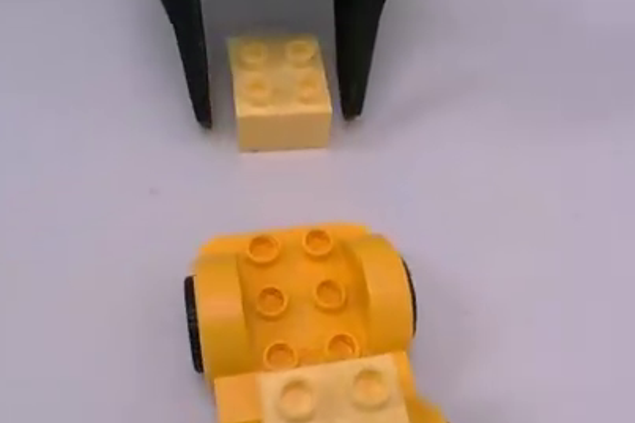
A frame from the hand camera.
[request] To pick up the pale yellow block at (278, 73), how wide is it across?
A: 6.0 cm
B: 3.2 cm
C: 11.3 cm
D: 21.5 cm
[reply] B: 3.2 cm
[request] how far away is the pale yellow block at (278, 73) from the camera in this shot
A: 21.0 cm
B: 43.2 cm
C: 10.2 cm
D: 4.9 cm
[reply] A: 21.0 cm
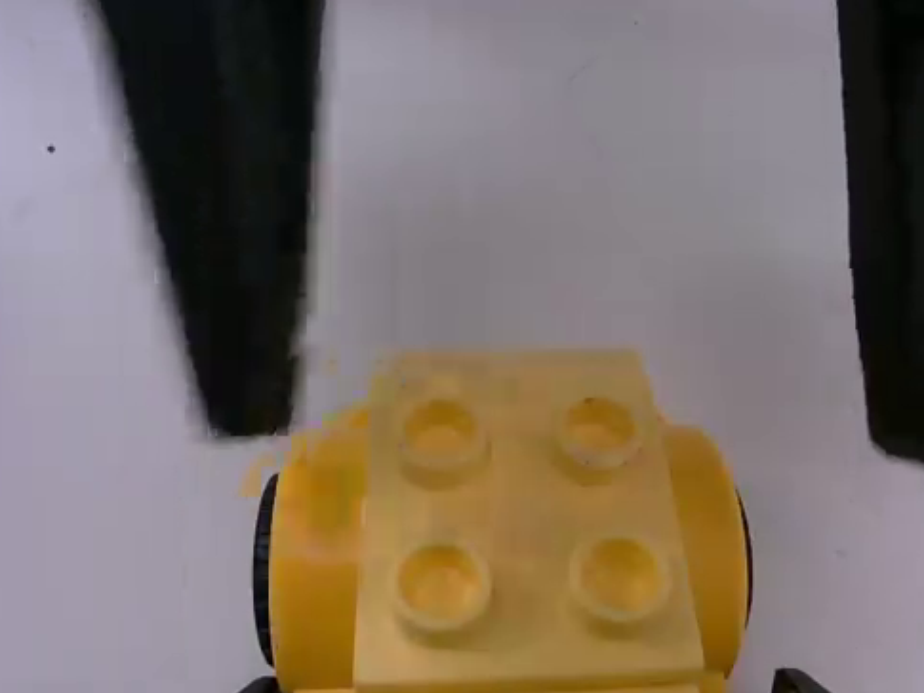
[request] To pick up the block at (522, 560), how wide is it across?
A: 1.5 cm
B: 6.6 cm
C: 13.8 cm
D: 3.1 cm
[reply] D: 3.1 cm
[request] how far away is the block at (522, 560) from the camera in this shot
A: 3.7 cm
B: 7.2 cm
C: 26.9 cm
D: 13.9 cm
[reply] B: 7.2 cm
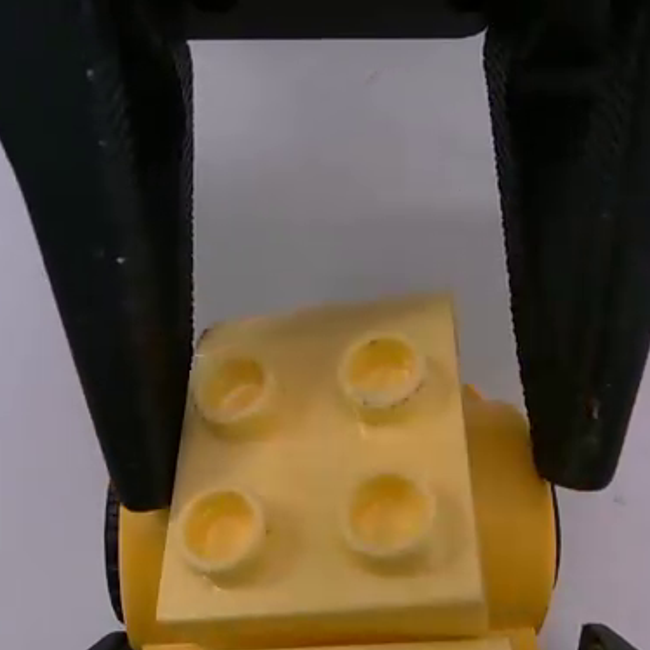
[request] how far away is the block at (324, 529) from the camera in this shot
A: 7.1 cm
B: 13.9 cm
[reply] A: 7.1 cm
